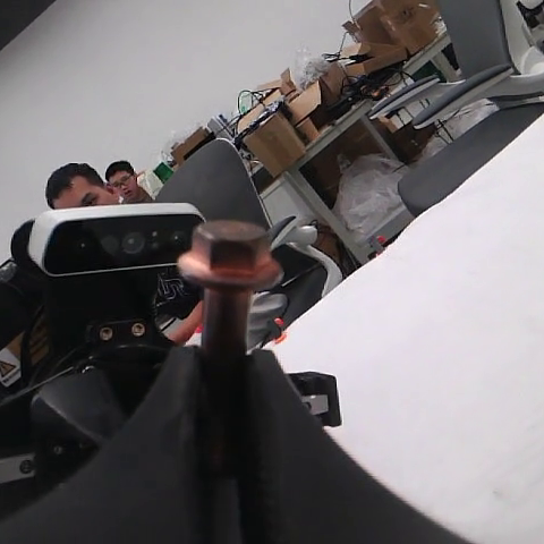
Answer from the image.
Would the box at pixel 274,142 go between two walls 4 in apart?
No.

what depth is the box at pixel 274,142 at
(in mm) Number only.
1962

